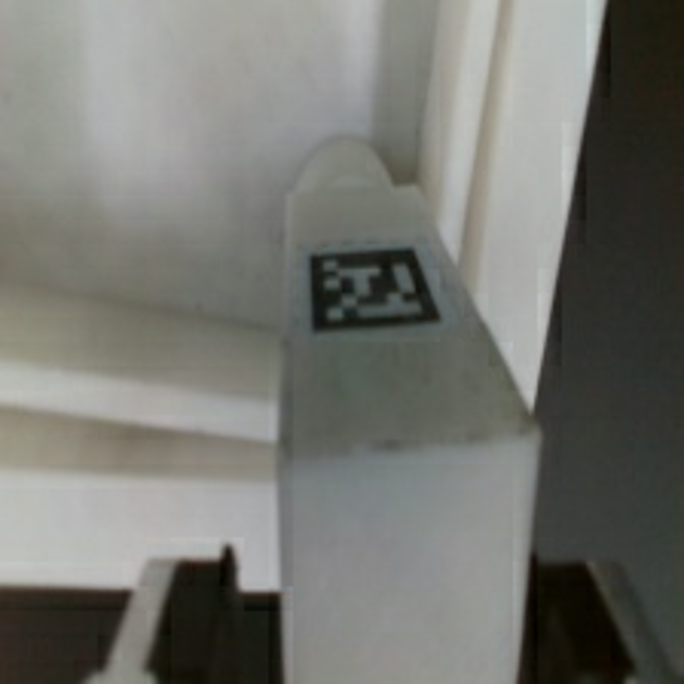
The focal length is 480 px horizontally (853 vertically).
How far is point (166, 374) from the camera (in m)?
0.121
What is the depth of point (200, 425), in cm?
12.0
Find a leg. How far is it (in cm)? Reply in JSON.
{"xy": [398, 429], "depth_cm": 5.6}
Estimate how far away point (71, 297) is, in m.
0.134
